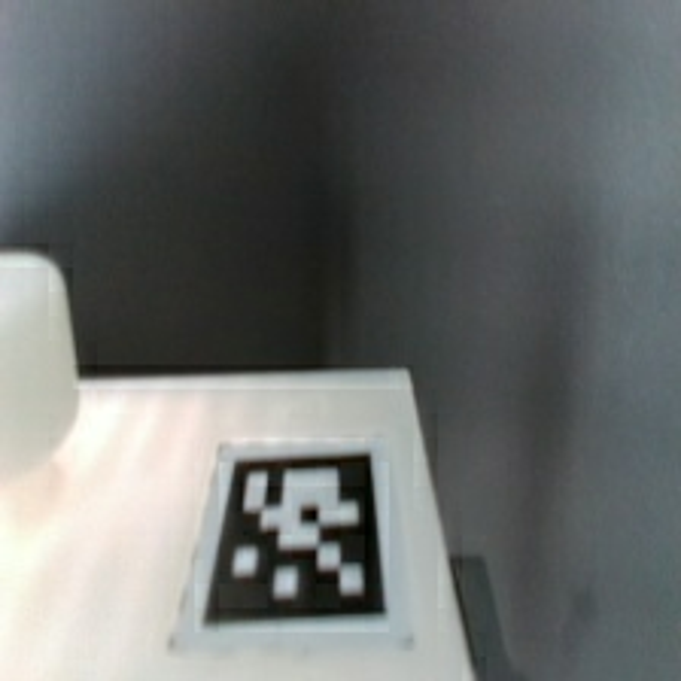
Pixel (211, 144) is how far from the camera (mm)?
96 mm.
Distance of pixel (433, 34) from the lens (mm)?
92 mm or so.
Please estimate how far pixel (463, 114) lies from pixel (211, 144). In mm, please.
I get 50 mm.
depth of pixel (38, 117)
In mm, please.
About 95 mm.
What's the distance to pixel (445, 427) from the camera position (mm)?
Roughly 109 mm.
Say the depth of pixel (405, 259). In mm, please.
Its depth is about 101 mm.
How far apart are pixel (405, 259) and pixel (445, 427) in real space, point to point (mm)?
Straight line: 24 mm.
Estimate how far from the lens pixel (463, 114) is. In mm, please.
The depth is 95 mm.
